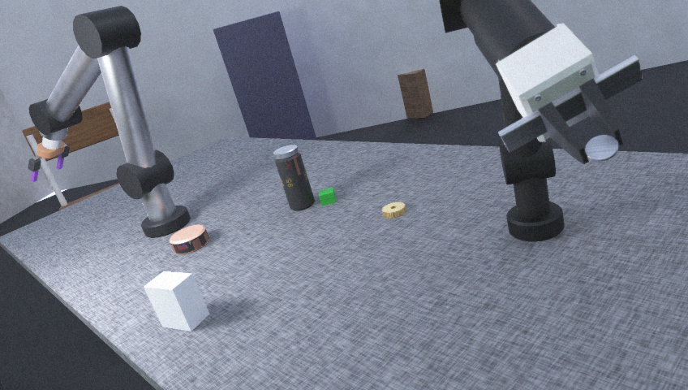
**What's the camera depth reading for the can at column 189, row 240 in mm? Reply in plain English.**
Approximately 1148 mm.

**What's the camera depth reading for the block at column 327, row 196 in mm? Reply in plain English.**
Approximately 1204 mm.

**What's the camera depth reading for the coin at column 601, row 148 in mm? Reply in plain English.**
Approximately 347 mm.

